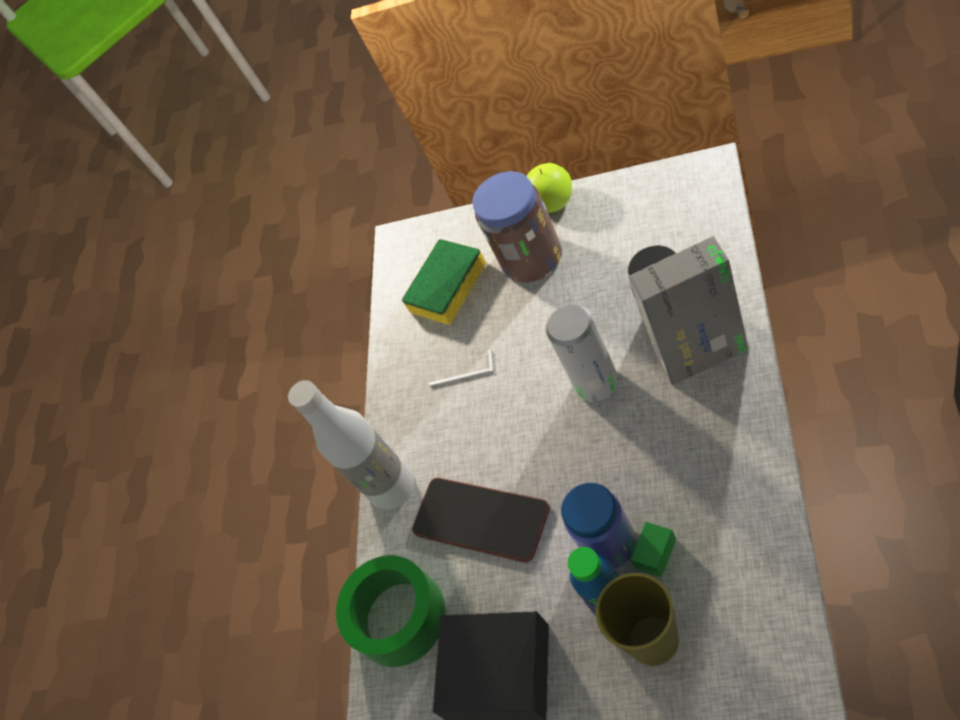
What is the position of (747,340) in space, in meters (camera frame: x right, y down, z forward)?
(0.304, -0.022, 1.171)

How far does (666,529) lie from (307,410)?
387 mm

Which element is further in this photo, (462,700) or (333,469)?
(333,469)

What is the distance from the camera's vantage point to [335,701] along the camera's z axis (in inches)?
78.25

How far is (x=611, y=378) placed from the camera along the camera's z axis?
1169 millimetres

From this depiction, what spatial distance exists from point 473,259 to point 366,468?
0.34m

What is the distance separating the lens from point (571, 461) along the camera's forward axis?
45.86 inches

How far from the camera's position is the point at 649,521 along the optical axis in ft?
3.60

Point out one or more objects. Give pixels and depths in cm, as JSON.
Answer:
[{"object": "block", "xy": [653, 549], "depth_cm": 105.2}, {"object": "jar", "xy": [598, 522], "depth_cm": 100.6}]

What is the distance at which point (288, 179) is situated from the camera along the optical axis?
281.3 centimetres

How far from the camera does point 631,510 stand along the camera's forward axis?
1.11 m

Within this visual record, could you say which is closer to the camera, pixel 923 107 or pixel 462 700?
pixel 462 700

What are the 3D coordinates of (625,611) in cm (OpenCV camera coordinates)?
(14.3, 24.8, 101.5)

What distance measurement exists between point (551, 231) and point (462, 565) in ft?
1.39

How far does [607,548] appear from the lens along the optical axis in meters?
1.03

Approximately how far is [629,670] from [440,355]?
46.5cm

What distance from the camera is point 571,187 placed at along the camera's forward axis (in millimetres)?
1337

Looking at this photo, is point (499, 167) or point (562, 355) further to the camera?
point (499, 167)
